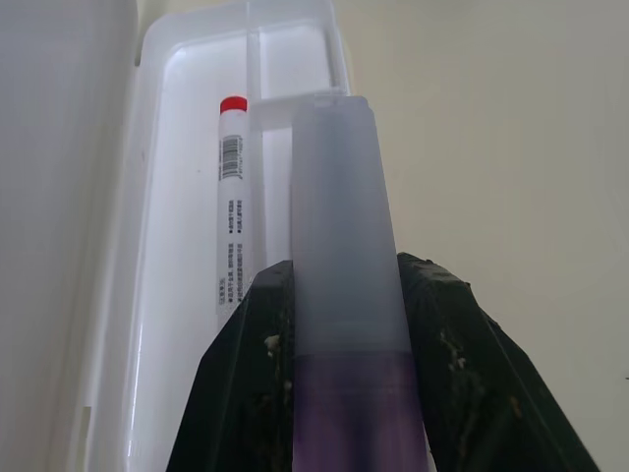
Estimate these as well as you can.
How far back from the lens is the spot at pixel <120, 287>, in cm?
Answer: approximately 14.5 centimeters
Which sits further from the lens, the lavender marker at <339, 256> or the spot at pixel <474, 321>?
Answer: the lavender marker at <339, 256>
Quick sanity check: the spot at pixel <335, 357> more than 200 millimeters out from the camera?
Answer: no
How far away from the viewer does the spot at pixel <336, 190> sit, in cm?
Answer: approximately 10.1 centimeters
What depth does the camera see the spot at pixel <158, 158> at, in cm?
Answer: approximately 16.4 centimeters
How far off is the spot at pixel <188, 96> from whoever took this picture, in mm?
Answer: approximately 175 millimeters
